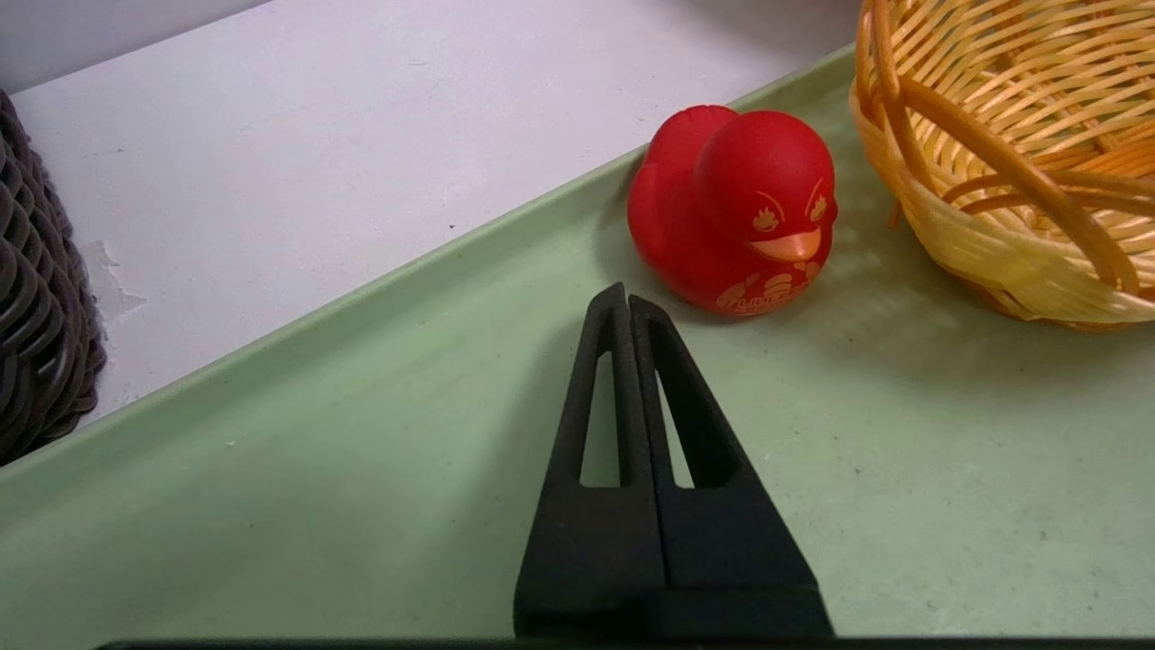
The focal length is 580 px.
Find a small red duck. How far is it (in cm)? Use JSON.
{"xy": [732, 210], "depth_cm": 10.8}
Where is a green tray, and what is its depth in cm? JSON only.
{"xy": [294, 502], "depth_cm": 11.8}
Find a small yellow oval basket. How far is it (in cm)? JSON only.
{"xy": [1004, 87], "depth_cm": 14.1}
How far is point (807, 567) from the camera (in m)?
0.087
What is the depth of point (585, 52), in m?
0.194
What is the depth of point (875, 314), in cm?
13.4
